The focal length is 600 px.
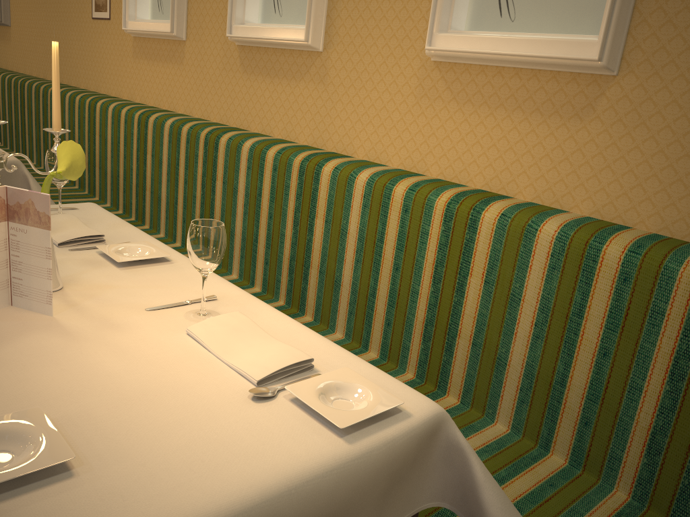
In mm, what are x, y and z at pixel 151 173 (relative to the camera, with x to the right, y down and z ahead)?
(-1114, -490, 3437)

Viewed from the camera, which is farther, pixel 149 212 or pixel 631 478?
pixel 149 212

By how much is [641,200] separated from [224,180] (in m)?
1.87

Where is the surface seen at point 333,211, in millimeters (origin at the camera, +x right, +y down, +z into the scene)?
(-43, -185, 2328)

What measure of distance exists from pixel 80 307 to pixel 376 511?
811mm

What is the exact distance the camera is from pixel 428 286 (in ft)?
6.63

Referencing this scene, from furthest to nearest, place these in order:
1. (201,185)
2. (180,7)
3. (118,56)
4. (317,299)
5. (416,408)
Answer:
1. (118,56)
2. (180,7)
3. (201,185)
4. (317,299)
5. (416,408)

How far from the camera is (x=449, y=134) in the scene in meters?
2.11

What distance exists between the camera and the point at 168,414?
39.7 inches

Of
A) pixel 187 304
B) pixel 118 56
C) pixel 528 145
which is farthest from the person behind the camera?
pixel 118 56

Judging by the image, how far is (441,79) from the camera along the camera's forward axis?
6.92 ft

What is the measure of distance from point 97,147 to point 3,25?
2923 mm

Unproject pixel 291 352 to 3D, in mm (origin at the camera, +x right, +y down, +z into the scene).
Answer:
(-109, 192, 1221)

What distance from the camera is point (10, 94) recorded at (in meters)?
5.27

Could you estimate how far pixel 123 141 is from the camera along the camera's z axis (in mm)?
3664

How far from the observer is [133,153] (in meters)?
3.58

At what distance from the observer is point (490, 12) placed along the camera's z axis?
6.62 feet

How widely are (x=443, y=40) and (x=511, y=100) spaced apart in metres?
0.32

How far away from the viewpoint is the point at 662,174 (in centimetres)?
162

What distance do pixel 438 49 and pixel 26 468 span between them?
1.72 m

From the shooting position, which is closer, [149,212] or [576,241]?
[576,241]

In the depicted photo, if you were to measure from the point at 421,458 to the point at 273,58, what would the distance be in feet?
7.12
